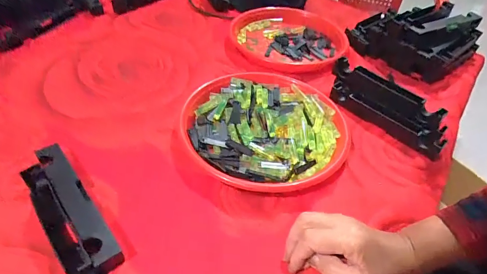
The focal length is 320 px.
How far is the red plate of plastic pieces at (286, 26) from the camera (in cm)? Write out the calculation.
Endpoints: (229, 33), (349, 45)
Real size ~ 25.9 cm
Size in pixels = sqrt((349 - 229)**2 + (45 - 33)**2) = 121 px
Depth = focal length * real size / size in pixels = 320 * 25.9 / 121 = 68.5 cm
